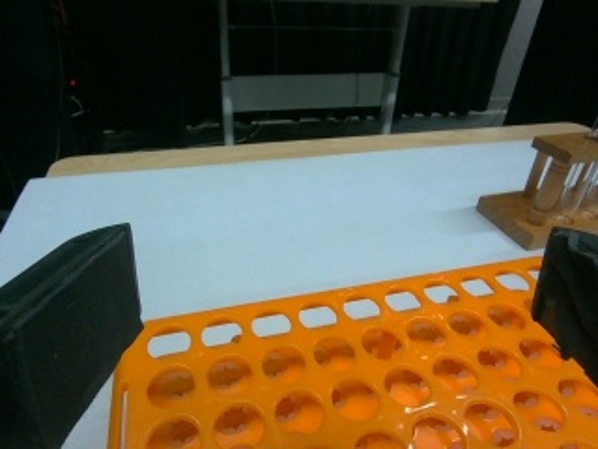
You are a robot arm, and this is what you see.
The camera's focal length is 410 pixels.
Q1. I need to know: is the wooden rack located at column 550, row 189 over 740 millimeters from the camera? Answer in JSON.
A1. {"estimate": false}

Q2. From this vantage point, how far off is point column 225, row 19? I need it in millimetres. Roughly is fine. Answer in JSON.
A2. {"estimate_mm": 1532}

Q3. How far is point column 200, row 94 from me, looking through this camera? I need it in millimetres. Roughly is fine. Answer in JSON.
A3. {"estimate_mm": 2132}

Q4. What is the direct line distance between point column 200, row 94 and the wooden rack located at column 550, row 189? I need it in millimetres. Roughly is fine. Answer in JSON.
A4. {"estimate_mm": 2056}

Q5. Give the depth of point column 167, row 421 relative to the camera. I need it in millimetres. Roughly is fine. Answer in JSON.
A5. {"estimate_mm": 147}

